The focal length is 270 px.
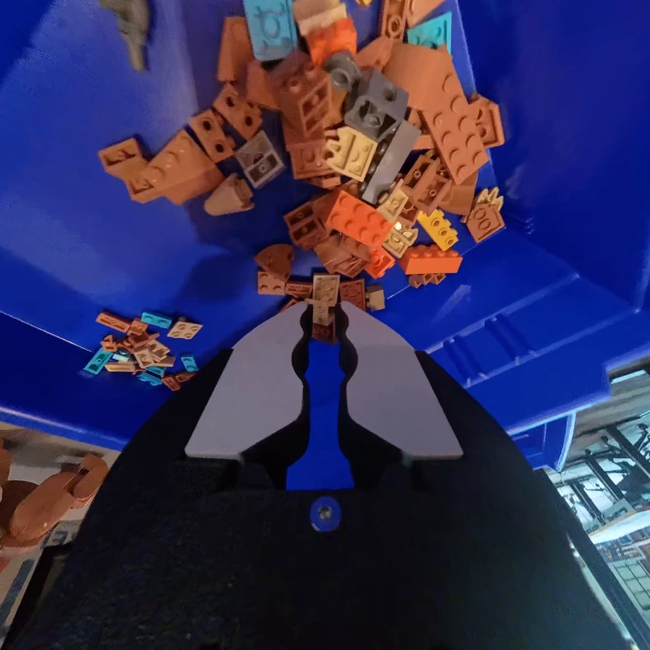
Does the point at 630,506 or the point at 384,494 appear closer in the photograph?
the point at 384,494

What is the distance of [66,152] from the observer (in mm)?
112

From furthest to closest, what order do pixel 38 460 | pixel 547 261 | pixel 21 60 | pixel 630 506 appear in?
pixel 630 506 → pixel 38 460 → pixel 547 261 → pixel 21 60

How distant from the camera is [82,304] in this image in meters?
0.161

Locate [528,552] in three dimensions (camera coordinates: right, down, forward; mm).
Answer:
(36, 40, 48)

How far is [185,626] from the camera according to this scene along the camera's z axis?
0.038 meters

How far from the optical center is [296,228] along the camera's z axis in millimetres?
135

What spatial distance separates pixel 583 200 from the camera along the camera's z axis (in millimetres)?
104

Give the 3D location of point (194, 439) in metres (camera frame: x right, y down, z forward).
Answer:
(-0.031, 0.027, 0.066)

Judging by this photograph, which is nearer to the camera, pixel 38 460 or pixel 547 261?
pixel 547 261

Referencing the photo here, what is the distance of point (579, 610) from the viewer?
0.042 metres

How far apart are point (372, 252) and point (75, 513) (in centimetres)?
51.6

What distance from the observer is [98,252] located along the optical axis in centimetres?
14.2

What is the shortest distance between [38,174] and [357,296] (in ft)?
0.532

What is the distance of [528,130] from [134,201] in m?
0.170

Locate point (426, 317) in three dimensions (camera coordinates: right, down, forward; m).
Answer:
(0.062, -0.005, 0.167)

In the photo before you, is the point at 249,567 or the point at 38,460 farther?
the point at 38,460

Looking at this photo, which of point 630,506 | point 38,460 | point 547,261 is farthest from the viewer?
point 630,506

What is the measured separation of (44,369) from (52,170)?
0.373 ft

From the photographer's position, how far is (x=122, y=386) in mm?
193

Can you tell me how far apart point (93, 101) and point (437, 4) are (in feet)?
0.427

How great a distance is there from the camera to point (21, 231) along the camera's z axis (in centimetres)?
13.0

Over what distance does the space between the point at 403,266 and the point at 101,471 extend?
0.346 m
